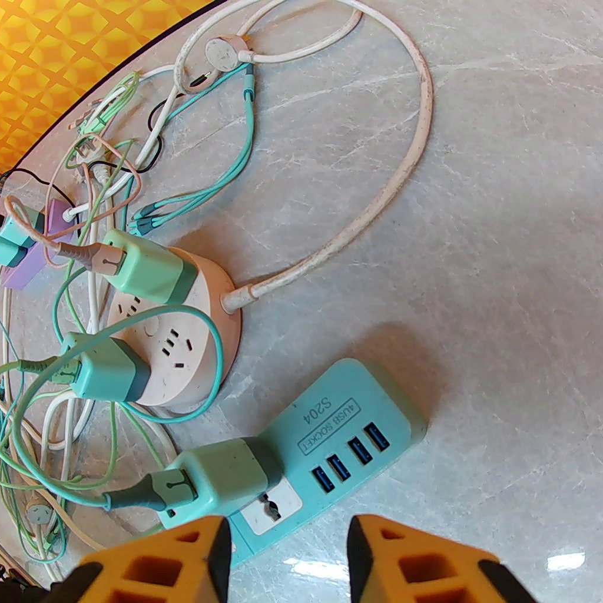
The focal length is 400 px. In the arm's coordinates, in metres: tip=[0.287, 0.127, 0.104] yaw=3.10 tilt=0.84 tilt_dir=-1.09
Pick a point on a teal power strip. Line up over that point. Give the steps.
Teal power strip: pixel (354, 421)
Going straight down, the gripper lands at: (370, 476)
Offset right in the picture ≈ -0.007 m
Offset up in the picture ≈ 0.023 m
Picture right, in the arm's axes = (cos(yaw), sin(yaw)) = (cos(3.10), sin(3.10)) = (-0.999, 0.042)
Picture up, in the arm's axes = (-sin(yaw), cos(yaw)) = (-0.042, -0.999)
Move = offset right * picture right + offset up * picture up = -0.007 * (-0.999, 0.042) + 0.023 * (-0.042, -0.999) = (0.006, -0.023) m
New position = tip + move = (0.287, 0.127) + (0.006, -0.023) = (0.293, 0.104) m
Distance to move = sqrt(0.006^2 + (-0.023)^2) = 0.024 m
Already lined up (within 0.02 m)? 0.024 >= 0.02, so no
